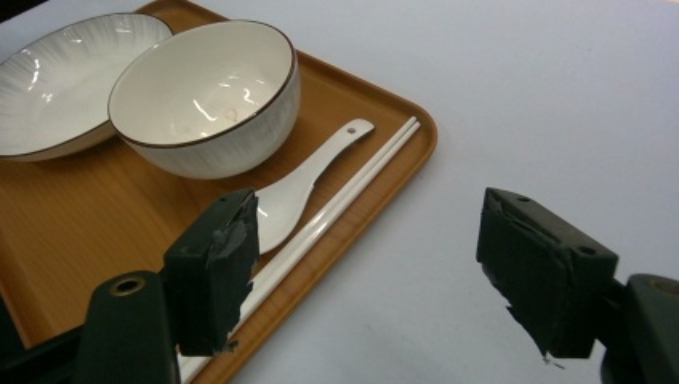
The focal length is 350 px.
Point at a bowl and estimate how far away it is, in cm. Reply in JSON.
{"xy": [204, 103], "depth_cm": 25.5}
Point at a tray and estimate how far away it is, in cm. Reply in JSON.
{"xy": [98, 210], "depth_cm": 24.7}
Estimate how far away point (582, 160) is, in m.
0.218
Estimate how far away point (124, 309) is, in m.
0.060
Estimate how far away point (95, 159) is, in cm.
27.6
